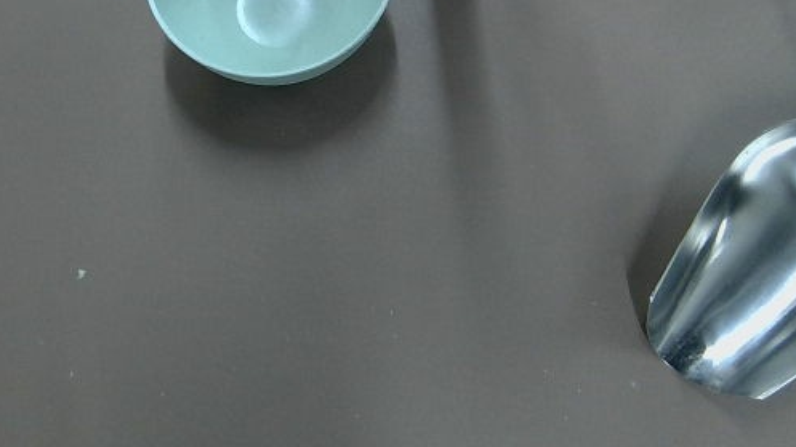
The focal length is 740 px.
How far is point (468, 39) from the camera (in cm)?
43.0
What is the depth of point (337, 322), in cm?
39.1
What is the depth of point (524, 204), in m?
0.40
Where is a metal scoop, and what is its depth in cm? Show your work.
Position in the image: (743, 303)
Endpoints: (742, 151), (742, 394)
Apparent span = 394 − 151 = 243 px
Real span ≈ 11.7 cm
Distance from the camera = focal length × real span / apparent span = 740 × 11.7 / 243 = 35.6 cm
